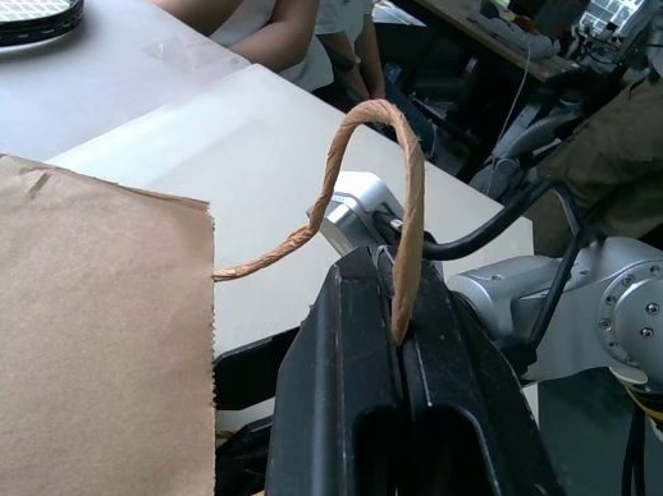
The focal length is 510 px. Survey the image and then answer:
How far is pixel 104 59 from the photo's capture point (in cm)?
43.5

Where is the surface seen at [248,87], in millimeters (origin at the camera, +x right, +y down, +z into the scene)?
(-85, -166, 521)

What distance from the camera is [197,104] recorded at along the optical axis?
1.482ft

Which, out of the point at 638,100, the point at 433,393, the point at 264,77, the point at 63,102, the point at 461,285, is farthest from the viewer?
the point at 638,100

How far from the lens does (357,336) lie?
0.218ft

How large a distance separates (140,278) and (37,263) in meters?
0.03

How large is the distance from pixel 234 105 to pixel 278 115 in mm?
46

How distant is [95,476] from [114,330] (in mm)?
31

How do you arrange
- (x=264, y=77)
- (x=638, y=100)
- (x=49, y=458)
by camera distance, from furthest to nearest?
(x=638, y=100) → (x=264, y=77) → (x=49, y=458)

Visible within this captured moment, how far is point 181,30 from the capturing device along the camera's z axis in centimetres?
55.5

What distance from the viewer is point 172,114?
422mm

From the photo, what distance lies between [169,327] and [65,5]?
0.46 meters

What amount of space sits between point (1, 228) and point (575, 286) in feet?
0.74

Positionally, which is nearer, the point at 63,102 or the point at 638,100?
the point at 63,102

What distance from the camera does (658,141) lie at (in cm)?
103.3

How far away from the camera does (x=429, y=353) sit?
65 mm

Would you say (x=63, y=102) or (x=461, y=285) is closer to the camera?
(x=461, y=285)

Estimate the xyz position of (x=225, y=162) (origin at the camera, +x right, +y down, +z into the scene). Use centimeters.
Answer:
(-8.5, -6.8, 40.5)

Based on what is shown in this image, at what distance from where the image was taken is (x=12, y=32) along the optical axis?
1.229ft

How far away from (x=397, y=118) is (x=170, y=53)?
483 mm

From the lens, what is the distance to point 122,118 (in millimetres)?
388

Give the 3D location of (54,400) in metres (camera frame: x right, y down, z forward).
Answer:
(-0.057, 0.032, 0.104)

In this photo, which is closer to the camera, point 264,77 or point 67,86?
point 67,86
